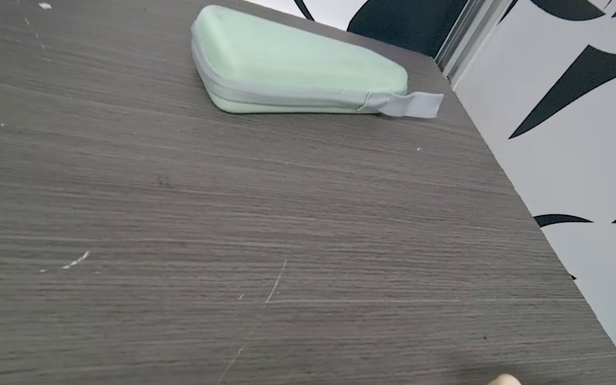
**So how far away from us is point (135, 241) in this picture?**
18.1 centimeters

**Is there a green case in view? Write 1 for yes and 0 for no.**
1

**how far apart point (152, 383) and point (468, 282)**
18.7 centimeters

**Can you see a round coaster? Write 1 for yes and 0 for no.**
0

